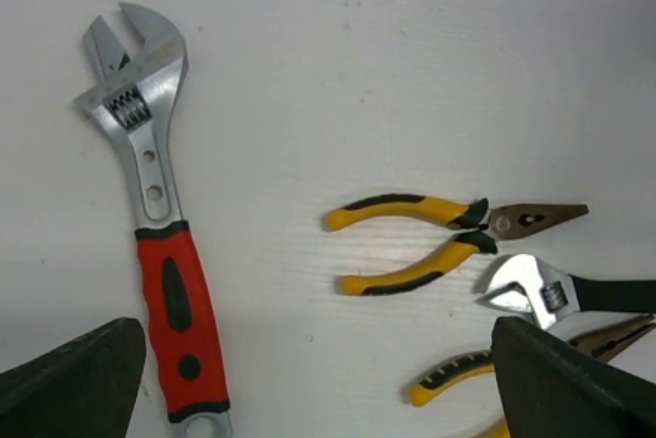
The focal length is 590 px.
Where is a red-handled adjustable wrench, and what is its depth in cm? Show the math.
Pixel: (130, 103)
Endpoints: (122, 3), (173, 422)
Apparent size = sqrt((173 - 122)^2 + (422 - 3)^2) = 422 px
Actual size ≈ 22.9 cm
Depth = focal length * actual size / apparent size = 590 * 22.9 / 422 = 32.0 cm
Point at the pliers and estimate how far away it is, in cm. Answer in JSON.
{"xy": [529, 219], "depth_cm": 35.5}
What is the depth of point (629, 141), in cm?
36.9
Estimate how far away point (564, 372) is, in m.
0.104
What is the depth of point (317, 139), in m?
0.341
